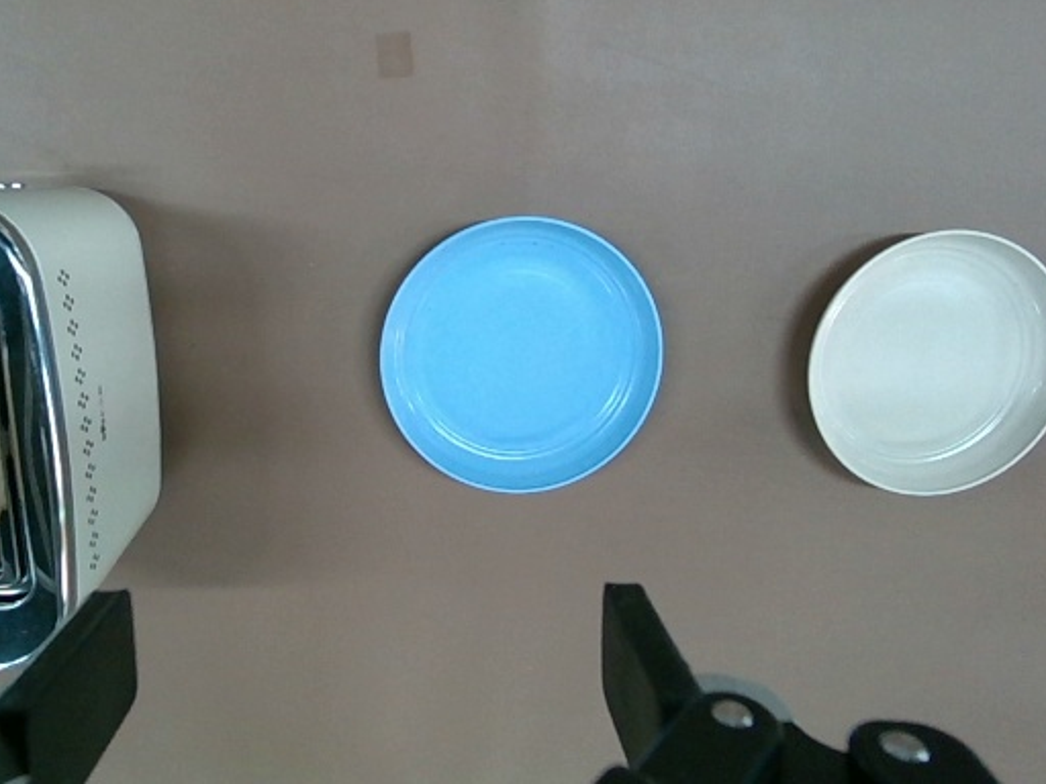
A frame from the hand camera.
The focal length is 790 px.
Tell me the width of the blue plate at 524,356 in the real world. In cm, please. 19.9 cm or so.
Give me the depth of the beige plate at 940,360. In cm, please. Approximately 57.3 cm.
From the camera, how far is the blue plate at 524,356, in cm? Close to 56.7 cm.
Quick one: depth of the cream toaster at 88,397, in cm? I'd say 42.5 cm.
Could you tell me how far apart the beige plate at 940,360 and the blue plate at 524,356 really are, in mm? approx 306 mm
